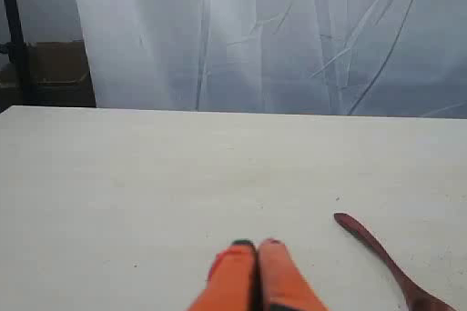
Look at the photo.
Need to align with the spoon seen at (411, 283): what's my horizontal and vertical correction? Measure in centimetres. 12.5 to the right / 15.6 down
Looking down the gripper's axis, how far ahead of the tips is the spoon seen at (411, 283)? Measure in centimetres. 20.5
